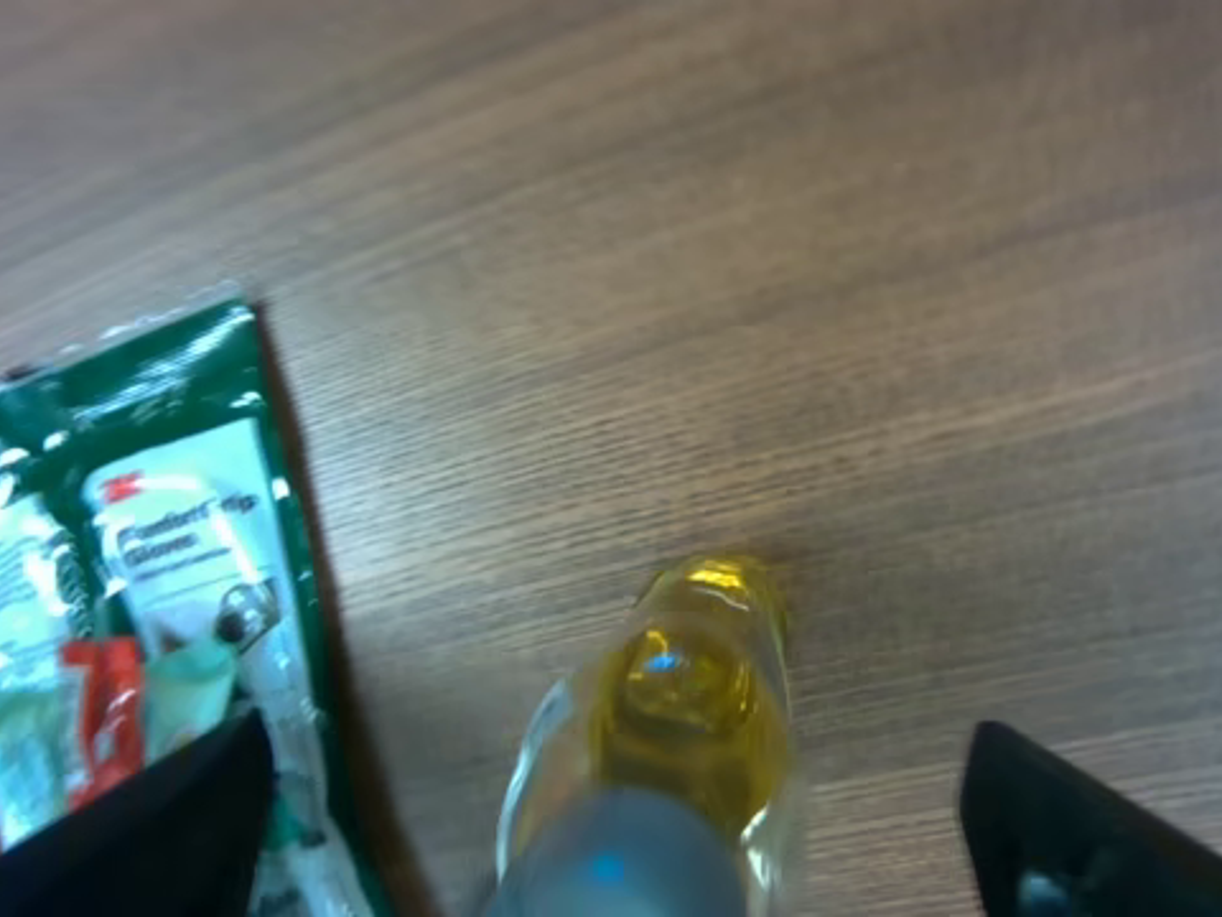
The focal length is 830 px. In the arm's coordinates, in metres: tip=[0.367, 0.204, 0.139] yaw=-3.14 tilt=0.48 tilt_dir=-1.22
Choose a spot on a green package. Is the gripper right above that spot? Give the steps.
Green package: pixel (100, 482)
Spot straight below the gripper: (703, 591)
Error right in the picture: about -0.194 m
Error up in the picture: about 0.028 m
Picture right, in the arm's axes = (cos(yaw), sin(yaw)) = (cos(-3.14), sin(-3.14)) = (-1.000, -0.002)
Picture up, in the arm's axes = (-sin(yaw), cos(yaw)) = (0.002, -1.000)
Move = error right * picture right + error up * picture up = -0.194 * (-1.000, -0.002) + 0.028 * (0.002, -1.000) = (0.194, -0.028) m
New position = tip + move = (0.367, 0.204) + (0.194, -0.028) = (0.561, 0.176) m
Distance to move = sqrt(0.194^2 + (-0.028)^2) = 0.196 m
Lined up (within 0.02 m)? 0.196 >= 0.02, so no
